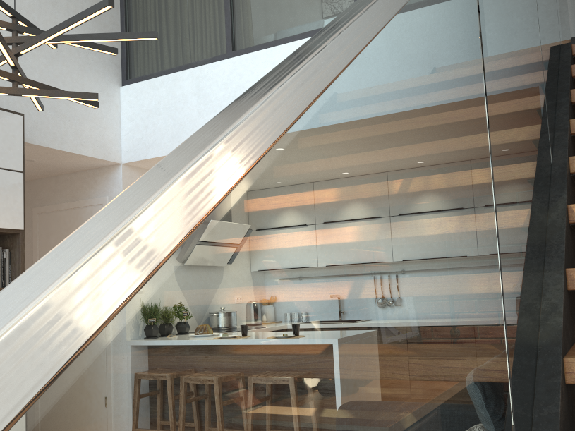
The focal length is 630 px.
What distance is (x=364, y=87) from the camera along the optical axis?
1.60 feet

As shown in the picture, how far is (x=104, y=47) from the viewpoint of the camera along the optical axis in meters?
2.63

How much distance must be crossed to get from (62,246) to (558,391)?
110 cm

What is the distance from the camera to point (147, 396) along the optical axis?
0.78 ft

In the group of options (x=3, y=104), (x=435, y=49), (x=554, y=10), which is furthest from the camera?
(x=3, y=104)

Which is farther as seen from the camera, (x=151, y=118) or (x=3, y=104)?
(x=151, y=118)

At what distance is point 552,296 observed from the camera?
4.43 feet

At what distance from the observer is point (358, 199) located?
0.45m

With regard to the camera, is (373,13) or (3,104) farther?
(3,104)

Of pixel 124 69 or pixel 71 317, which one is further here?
pixel 124 69

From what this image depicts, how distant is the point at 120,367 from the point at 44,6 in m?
5.36

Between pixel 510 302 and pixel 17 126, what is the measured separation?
3.94 metres

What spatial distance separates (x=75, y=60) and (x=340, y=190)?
17.2ft

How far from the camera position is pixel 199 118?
518cm

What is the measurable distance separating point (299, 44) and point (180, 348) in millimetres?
4734

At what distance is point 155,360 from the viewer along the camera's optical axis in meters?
0.24

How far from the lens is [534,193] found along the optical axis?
142cm

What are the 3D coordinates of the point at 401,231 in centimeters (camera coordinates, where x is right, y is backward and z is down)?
(10, -53, 1)

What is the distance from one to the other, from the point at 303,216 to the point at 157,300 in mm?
141

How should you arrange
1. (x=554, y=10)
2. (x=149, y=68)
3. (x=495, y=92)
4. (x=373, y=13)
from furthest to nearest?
(x=149, y=68), (x=554, y=10), (x=495, y=92), (x=373, y=13)

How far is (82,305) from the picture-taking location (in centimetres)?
21

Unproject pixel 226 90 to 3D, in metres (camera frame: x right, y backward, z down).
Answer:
(-0.49, -5.08, -1.01)

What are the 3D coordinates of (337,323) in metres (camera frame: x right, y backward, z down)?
(0.03, -0.40, 0.07)
